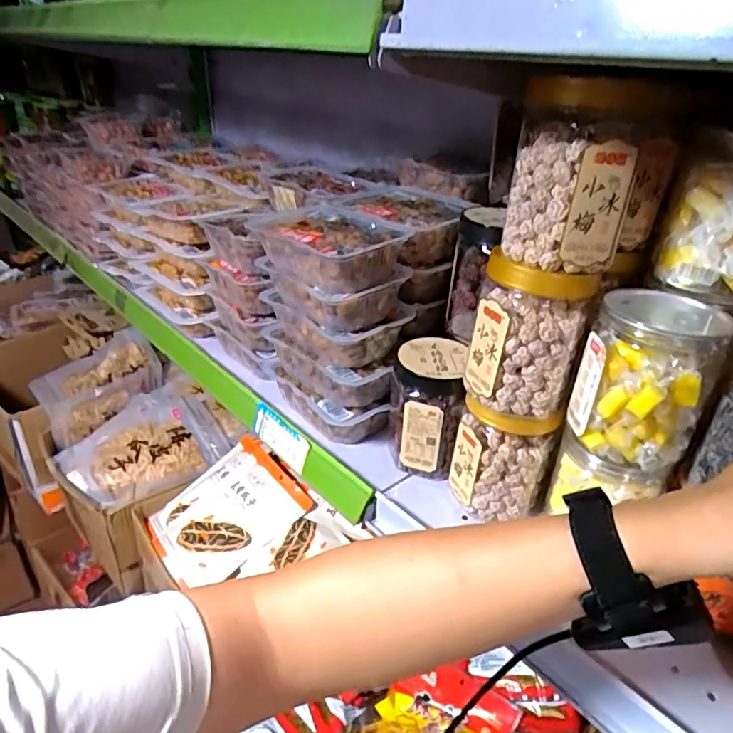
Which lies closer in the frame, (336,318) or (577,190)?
(577,190)

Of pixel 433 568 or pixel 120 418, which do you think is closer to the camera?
pixel 433 568

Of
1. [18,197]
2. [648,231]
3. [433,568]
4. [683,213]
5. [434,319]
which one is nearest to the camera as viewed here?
[433,568]

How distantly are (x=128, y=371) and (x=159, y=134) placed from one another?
51.5 centimetres

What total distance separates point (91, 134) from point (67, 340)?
51.0 centimetres

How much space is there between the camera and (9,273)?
1729 mm

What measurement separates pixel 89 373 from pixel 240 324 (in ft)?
2.087

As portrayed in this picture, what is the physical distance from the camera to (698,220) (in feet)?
1.296

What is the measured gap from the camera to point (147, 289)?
2.811ft

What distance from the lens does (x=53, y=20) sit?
62.4 centimetres

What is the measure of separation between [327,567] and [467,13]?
312 millimetres

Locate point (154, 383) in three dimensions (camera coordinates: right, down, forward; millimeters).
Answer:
(-493, 39, 1248)

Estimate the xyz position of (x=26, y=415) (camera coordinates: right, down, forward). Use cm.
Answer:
(-70.0, 10.0, 110.3)

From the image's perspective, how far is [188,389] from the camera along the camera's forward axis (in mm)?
1199

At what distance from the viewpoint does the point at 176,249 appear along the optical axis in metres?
0.786

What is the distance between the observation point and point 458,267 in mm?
555

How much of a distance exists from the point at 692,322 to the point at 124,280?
2.779 feet

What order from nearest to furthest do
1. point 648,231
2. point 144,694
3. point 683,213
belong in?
point 144,694
point 683,213
point 648,231

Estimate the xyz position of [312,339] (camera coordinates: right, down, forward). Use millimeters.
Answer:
(-57, -28, 564)

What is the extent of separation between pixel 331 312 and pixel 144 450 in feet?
2.180

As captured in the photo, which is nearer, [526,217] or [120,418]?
[526,217]

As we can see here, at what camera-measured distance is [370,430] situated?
61.4cm

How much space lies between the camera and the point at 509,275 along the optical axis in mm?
413
